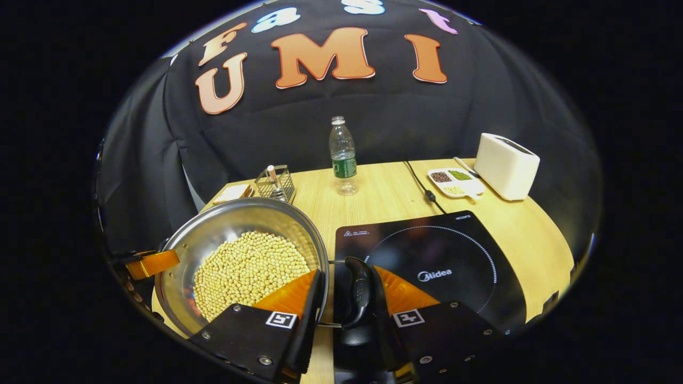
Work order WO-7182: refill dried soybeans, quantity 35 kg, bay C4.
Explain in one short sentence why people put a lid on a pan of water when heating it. A lid traps heat and steam, so the water boils sooner.
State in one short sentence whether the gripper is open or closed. The gripper looks closed around a black handle.
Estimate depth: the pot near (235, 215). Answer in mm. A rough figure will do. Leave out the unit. 240
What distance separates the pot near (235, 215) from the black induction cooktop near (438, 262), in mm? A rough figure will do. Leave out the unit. 322
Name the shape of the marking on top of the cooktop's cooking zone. A circle
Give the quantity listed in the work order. 35 kg
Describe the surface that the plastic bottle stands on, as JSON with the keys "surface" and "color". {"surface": "wooden table", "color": "light brown"}
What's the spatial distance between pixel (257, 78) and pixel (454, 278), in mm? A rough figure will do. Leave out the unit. 820
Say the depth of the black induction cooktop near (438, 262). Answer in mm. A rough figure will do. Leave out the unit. 193
